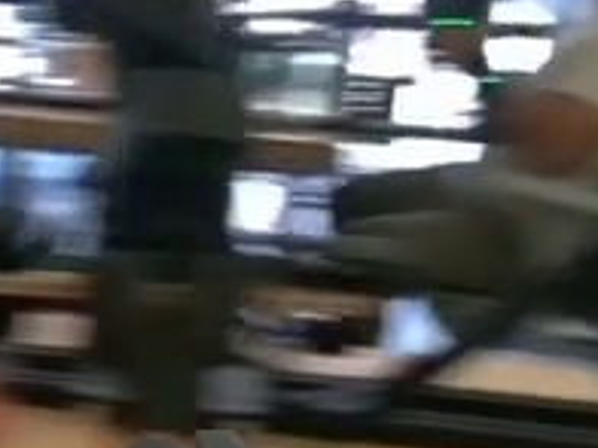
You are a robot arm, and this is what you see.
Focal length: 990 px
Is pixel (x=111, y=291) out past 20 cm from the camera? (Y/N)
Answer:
Y
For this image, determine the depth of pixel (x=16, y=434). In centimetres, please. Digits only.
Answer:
64.3
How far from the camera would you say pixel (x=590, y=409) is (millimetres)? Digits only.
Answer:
769
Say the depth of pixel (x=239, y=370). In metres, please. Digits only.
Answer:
0.738
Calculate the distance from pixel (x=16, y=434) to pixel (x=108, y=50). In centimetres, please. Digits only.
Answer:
31.6
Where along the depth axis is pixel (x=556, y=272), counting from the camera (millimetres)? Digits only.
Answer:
678
